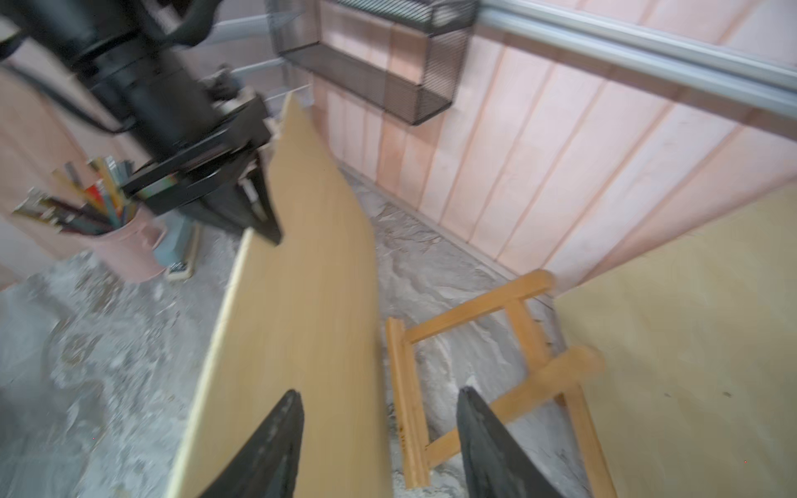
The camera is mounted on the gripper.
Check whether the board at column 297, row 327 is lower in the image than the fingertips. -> No.
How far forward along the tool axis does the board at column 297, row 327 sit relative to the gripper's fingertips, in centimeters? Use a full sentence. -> The along-axis distance from the fingertips to the board at column 297, row 327 works out to 13 centimeters.
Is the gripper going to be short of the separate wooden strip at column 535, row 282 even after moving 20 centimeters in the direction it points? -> no
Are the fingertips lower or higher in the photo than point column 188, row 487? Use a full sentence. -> The fingertips are higher in the photo.
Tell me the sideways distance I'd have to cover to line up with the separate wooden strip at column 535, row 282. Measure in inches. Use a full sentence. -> Taken left-right from the claw, the separate wooden strip at column 535, row 282 is located 6 inches right.
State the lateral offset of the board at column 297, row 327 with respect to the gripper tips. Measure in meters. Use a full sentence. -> To line the gripper up with the board at column 297, row 327, it needs to move 0.08 meters left.
